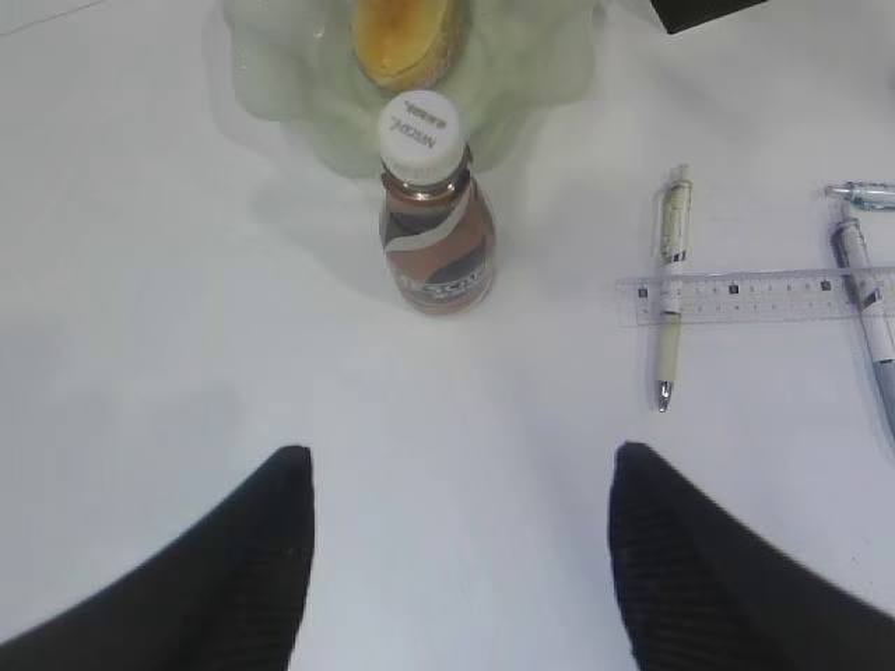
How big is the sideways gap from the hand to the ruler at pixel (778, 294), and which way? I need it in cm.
right by 18.2

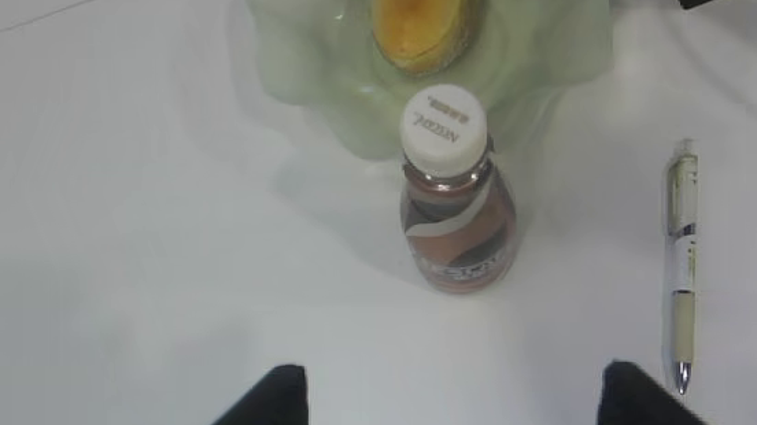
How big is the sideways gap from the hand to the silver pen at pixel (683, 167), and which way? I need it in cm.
right by 13.9

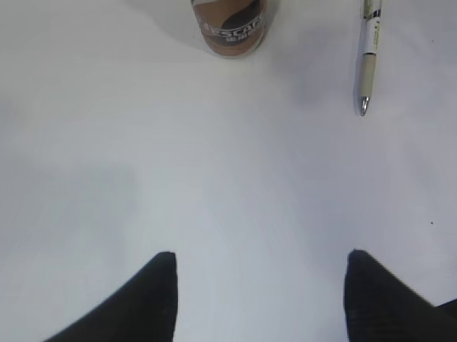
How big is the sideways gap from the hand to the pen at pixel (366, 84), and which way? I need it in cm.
right by 9.6

